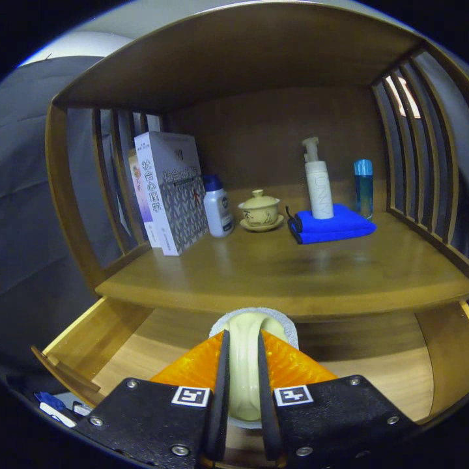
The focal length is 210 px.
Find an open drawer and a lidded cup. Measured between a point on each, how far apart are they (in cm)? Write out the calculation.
Open drawer: pixel (131, 344), depth: about 28.7 cm
Lidded cup: pixel (260, 210), depth: about 37.4 cm
Difference in the image plane: about 34.3 cm
Depth difference = 37.4 - 28.7 = 8.7 cm
Straight-line distance = sqrt(difference in the image plane^2 + depth difference^2) = sqrt(34.3^2 + 8.7^2) = 35.4 cm
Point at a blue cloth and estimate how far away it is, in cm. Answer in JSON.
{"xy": [334, 225], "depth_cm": 32.4}
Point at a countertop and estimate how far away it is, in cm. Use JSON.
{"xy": [288, 273], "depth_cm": 25.2}
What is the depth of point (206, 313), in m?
0.210
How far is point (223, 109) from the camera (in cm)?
40.4
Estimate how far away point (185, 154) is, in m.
0.374
